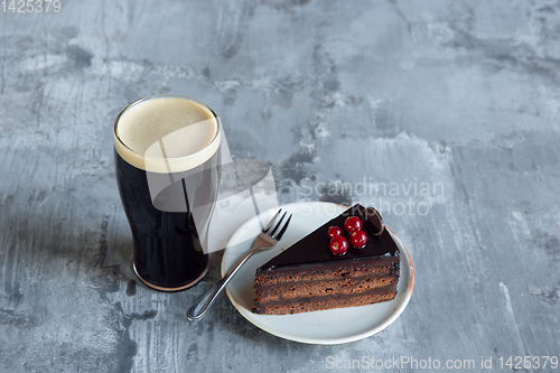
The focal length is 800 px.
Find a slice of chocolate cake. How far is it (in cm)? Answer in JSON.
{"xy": [330, 270], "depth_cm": 67.9}
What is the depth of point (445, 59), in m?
0.986
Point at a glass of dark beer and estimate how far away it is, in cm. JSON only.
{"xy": [168, 185], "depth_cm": 61.3}
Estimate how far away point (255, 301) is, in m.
0.669
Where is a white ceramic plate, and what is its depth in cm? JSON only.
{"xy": [309, 320], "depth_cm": 66.7}
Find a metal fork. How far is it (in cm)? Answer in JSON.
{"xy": [258, 245], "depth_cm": 70.3}
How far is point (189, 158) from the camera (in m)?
0.605
